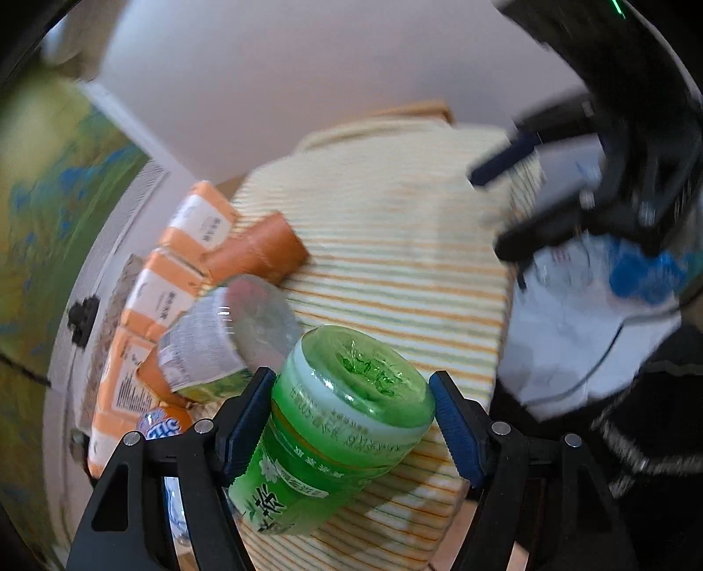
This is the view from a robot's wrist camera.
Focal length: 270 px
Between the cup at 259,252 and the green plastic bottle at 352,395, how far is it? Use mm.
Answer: About 166 millimeters
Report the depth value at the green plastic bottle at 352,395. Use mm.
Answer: About 83 millimeters
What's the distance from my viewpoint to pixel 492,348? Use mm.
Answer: About 148 millimeters
